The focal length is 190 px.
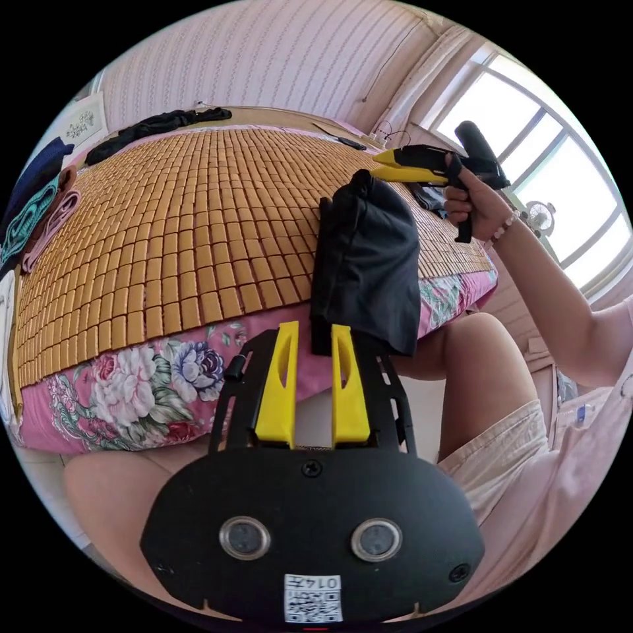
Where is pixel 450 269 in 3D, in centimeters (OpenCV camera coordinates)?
(37.7, -15.1, 44.7)

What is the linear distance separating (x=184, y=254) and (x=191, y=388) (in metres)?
0.180

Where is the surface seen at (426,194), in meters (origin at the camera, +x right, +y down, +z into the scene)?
(0.454, -0.541, 0.601)

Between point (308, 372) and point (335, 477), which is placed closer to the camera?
point (335, 477)

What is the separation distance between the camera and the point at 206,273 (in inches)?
8.25

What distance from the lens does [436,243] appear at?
47.8 cm

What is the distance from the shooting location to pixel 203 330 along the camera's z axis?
0.609 feet

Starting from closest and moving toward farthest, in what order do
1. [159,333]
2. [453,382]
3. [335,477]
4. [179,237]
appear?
[335,477] → [159,333] → [179,237] → [453,382]

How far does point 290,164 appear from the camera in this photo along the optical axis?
0.406 metres

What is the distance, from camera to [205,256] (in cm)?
21.8

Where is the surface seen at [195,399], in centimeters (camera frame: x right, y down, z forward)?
(-13.3, 8.3, 16.1)

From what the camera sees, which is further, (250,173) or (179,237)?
(250,173)

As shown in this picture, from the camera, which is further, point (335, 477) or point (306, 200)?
point (306, 200)

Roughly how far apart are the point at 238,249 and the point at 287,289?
0.096m

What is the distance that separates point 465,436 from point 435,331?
25.3 centimetres

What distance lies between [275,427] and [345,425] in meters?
0.026

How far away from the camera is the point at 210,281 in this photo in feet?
0.681

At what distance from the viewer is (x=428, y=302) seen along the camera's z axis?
350mm

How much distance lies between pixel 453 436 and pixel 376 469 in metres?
0.340

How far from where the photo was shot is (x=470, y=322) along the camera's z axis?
0.337 metres

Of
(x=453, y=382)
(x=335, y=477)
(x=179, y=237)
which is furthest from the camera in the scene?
(x=453, y=382)

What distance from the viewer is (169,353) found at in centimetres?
16.2

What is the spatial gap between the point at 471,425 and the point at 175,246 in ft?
1.786
